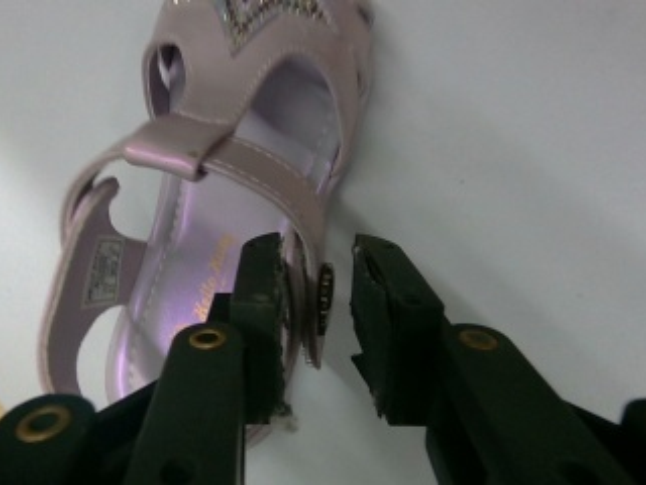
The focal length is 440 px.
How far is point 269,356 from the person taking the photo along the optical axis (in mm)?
73

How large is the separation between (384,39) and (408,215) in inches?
2.70

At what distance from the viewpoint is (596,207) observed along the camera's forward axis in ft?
0.52

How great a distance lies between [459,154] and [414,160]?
1.6cm

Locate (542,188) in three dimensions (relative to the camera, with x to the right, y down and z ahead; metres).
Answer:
(0.075, -0.018, 0.159)

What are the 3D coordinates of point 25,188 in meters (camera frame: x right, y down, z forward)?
(-0.114, -0.021, 0.157)

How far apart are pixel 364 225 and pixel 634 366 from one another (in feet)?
0.32

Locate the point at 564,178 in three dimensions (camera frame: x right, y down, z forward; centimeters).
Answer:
(8.2, -2.2, 15.9)

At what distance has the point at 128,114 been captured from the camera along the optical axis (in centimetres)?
16.3

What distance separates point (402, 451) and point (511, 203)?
0.297 feet

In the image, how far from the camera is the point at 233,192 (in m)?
0.15

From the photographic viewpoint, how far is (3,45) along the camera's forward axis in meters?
0.17

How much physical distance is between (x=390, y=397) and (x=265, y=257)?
0.04m

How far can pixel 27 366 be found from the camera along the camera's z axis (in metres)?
0.15

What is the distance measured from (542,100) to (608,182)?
36mm

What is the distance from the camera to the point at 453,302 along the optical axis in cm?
15.2

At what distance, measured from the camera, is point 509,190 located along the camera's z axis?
6.24 inches

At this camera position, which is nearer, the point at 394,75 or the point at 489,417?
the point at 489,417

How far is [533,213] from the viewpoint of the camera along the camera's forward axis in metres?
0.16

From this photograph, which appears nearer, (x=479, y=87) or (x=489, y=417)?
(x=489, y=417)
